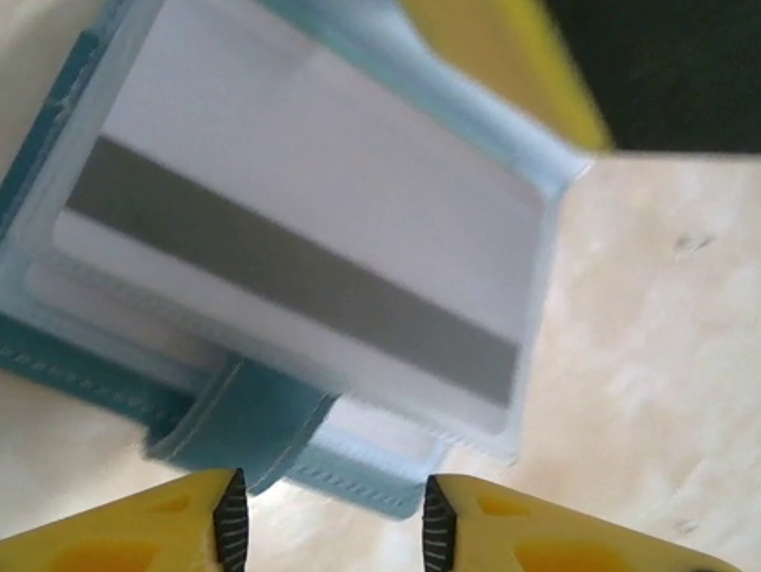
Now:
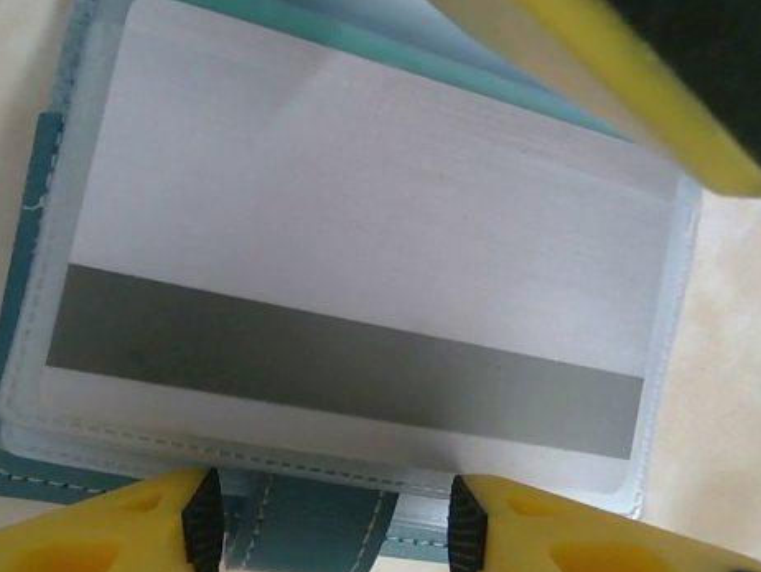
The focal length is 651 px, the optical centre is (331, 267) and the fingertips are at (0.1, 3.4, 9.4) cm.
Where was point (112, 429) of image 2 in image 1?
[107, 279]
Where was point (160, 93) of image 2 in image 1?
[193, 34]
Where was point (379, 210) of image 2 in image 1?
[341, 167]
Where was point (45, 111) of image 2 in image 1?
[84, 31]
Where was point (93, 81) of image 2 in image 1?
[142, 12]
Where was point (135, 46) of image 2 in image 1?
out of view
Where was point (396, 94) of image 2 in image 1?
[361, 89]
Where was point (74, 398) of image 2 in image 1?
[82, 242]
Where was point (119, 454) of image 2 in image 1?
[97, 310]
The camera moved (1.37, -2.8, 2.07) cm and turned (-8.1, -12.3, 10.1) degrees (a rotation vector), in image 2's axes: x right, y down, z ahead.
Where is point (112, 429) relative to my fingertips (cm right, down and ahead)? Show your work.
Same point in image 1: (107, 279)
Lens distortion: small
Without the rotation = (107, 279) rotated by (8.1, 12.3, -10.1) degrees = (251, 214)
Disparity in y = 214 - 429 = -215 px
Pixels from centre = 214 - 267 = -53 px
Depth = (focal length · move down - pixels from centre · move ahead) / disparity = (651 · (-2.8) - (-53) · 2.07) / (-215) = (-1822.8 - (-109.71)) / (-215) = -1713.09 / (-215) = 8.0 cm
Right of the camera = (x - centre x) · depth / focal length = (112 - 331) · 8.0 / 651 = -2.7 cm
Down from the camera = (y - centre y) · depth / focal length = (429 - 267) · 8.0 / 651 = 2.0 cm
From the fingertips = (right, down, depth) - fingertips = (-2.7, 2.0, 8.0) - (0.1, 3.4, 9.4) = (-2.8, -1.4, -1.4) cm
Would closing now pinch that exact spot? no
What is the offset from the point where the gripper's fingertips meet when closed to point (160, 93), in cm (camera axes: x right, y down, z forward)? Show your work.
Same point in image 1: (193, 34)
Lens distortion: small
Without the rotation = (193, 34) rotated by (8.1, 12.3, -10.1) degrees = (282, -50)
Disparity in y = -50 - 93 = -143 px
Pixels from centre = -50 - 267 = -317 px
Depth = (focal length · move down - pixels from centre · move ahead) / disparity = (651 · (-2.8) - (-317) · 2.07) / (-143) = (-1822.8 - (-656.19)) / (-143) = -1166.61 / (-143) = 8.2 cm
Right of the camera = (x - centre x) · depth / focal length = (160 - 331) · 8.2 / 651 = -2.2 cm
Down from the camera = (y - centre y) · depth / focal length = (93 - 267) · 8.2 / 651 = -2.2 cm
From the fingertips = (right, down, depth) - fingertips = (-2.2, -2.2, 8.2) - (0.1, 3.4, 9.4) = (-2.3, -5.6, -1.2) cm
Would closing now pinch that exact spot? no
